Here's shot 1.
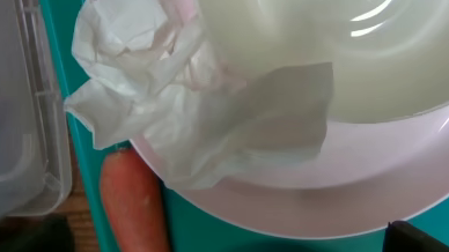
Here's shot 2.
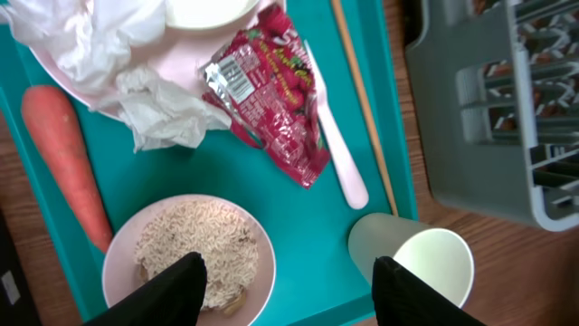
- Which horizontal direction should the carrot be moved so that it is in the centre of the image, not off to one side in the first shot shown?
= right
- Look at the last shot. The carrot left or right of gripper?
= left
